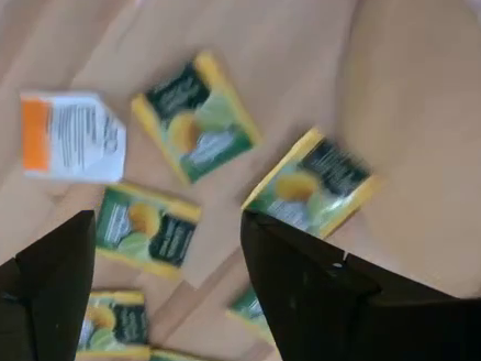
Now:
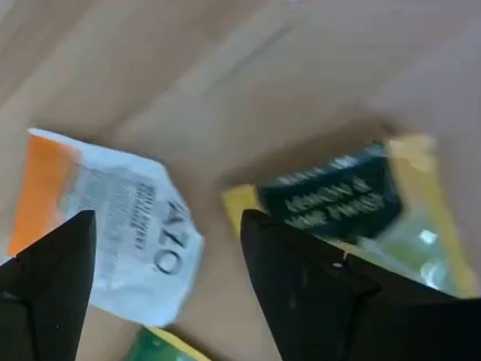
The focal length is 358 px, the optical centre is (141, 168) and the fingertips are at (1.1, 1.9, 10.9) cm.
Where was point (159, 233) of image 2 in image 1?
[103, 132]
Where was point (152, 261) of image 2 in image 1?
[103, 146]
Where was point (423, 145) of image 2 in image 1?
[210, 57]
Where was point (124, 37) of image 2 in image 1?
[62, 29]
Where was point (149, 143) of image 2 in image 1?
[89, 83]
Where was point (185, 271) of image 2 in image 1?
[121, 147]
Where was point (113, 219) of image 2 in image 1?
[78, 131]
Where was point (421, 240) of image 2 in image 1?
[219, 103]
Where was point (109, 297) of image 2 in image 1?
[84, 174]
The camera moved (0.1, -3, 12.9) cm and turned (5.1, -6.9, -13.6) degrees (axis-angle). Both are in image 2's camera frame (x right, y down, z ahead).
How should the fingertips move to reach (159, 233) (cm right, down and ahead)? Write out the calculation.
Same point in image 1: (103, 132)
Lens distortion: small
Corrected for the turn = (103, 132) rotated by (-5.1, 6.9, 13.6) degrees = (152, 161)
Disparity in y = 161 - 233 = -72 px
Pixels from centre = 161 - 168 = -7 px
Depth = (focal length * move down - pixels from centre * move ahead) / disparity = (358 * (-3) - (-7) * 12.9) / (-72) = (-1074 - (-90.3)) / (-72) = -983.7 / (-72) = 13.7 cm
Right of the camera = (x - centre x) * depth / focal length = (159 - 141) * 13.7 / 358 = 0.7 cm
Down from the camera = (y - centre y) * depth / focal length = (233 - 168) * 13.7 / 358 = 2.5 cm
Offset = (right, down, depth) - fingertips = (0.7, 2.5, 13.7) - (1.1, 1.9, 10.9) = (-0.4, 0.6, 2.8) cm
Is that point where the fingertips would close? no
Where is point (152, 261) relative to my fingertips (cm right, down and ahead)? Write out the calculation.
Same point in image 1: (103, 146)
Lens distortion: small
Corrected for the turn = (103, 146) rotated by (-5.1, 6.9, 13.6) degrees = (148, 174)
Disparity in y = 174 - 261 = -87 px
Pixels from centre = 174 - 168 = 6 px
Depth = (focal length * move down - pixels from centre * move ahead) / disparity = (358 * (-3) - 6 * 12.9) / (-87) = (-1074 - 77.4) / (-87) = -1151.4 / (-87) = 13.2 cm
Right of the camera = (x - centre x) * depth / focal length = (152 - 141) * 13.2 / 358 = 0.4 cm
Down from the camera = (y - centre y) * depth / focal length = (261 - 168) * 13.2 / 358 = 3.4 cm
Offset = (right, down, depth) - fingertips = (0.4, 3.4, 13.2) - (1.1, 1.9, 10.9) = (-0.7, 1.5, 2.3) cm
Is that point where the fingertips would close? no
